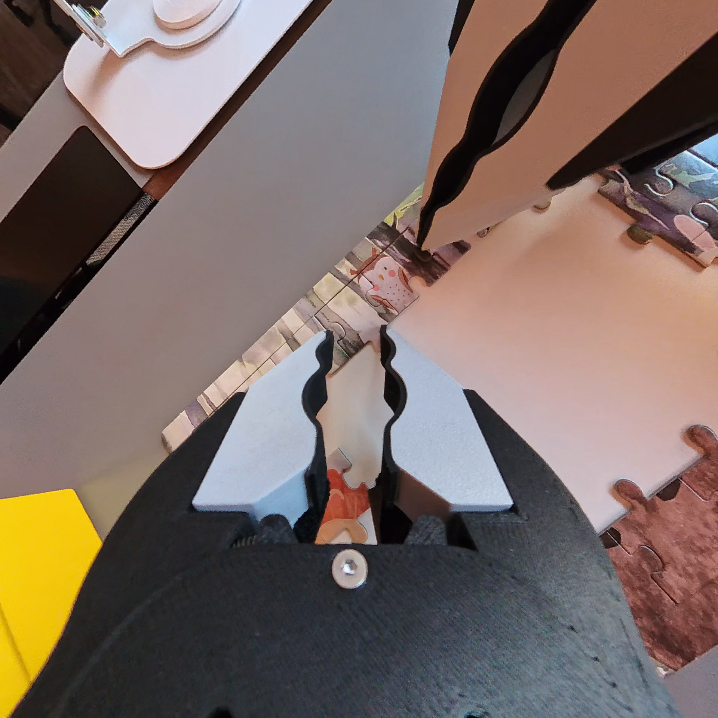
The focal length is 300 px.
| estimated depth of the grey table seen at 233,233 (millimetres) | 187 |
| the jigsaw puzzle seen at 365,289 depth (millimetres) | 160 |
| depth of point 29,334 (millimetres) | 227 |
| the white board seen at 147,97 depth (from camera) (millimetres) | 217 |
